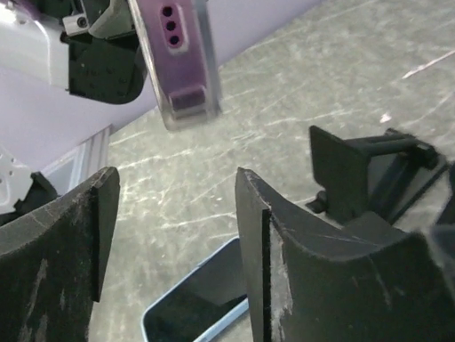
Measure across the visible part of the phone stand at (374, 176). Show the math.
True size ≈ 11.2 cm
Edge pixels: (314, 174), (436, 179)
Apparent size = √((436 - 314)² + (179 - 174)²) = 122 px
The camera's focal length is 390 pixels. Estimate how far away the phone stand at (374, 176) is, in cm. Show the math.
Depth = focal length · true size / apparent size = 390 · 11.2 / 122 = 35.8 cm
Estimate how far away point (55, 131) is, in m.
0.82
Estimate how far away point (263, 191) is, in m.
0.11
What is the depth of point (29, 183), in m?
0.52
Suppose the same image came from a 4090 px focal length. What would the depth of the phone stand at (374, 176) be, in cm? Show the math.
Depth = focal length · true size / apparent size = 4090 · 11.2 / 122 = 375.5 cm
